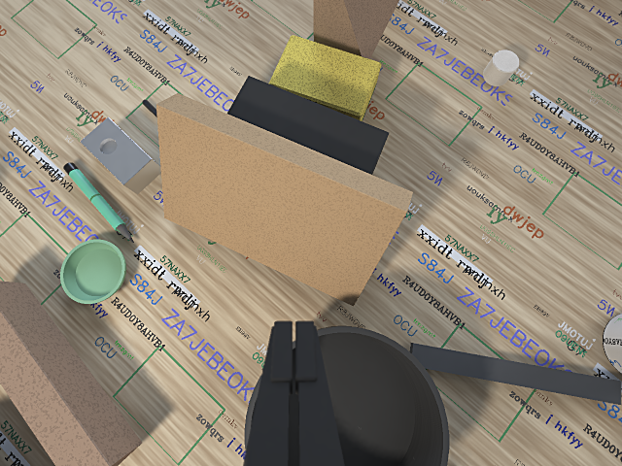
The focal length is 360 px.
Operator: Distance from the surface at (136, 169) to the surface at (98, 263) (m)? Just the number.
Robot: 0.089
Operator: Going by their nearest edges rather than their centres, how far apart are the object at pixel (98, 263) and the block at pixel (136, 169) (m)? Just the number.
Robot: 0.049
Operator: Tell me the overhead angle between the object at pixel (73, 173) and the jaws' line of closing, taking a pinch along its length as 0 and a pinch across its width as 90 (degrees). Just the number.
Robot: 47
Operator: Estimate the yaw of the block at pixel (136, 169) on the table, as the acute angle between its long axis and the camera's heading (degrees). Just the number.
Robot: 43
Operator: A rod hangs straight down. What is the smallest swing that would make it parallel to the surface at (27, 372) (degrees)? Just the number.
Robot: 90
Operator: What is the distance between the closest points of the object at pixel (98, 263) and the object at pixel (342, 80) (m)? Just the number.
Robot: 0.192
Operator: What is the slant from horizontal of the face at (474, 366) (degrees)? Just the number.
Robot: 0
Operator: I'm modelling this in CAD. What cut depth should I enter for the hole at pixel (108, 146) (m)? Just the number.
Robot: 0.004
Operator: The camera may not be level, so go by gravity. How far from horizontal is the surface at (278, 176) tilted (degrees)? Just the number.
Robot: 55
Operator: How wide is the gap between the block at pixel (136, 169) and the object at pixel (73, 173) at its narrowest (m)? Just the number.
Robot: 0.020
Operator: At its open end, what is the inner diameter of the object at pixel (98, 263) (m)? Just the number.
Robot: 0.050
